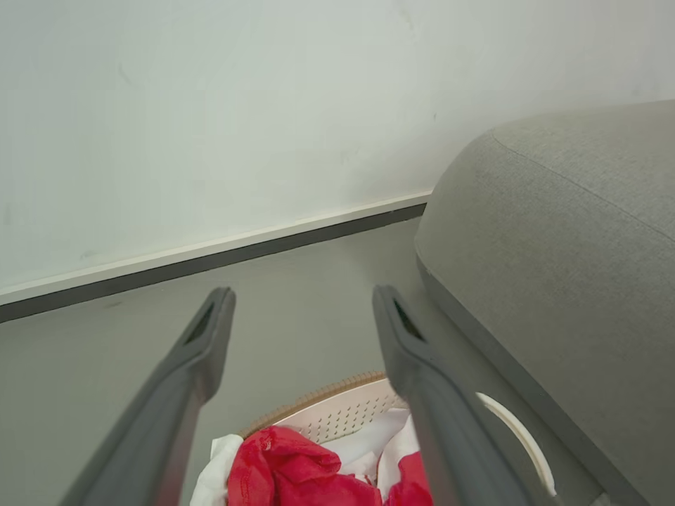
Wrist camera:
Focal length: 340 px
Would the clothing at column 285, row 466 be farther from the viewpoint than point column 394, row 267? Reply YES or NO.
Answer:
NO
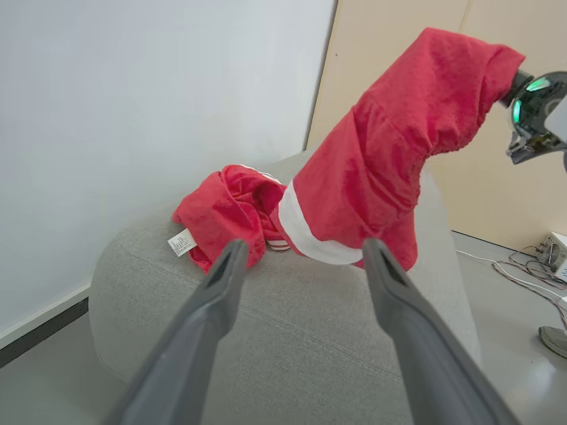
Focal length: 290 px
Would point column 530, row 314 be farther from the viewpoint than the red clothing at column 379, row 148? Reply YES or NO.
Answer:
YES
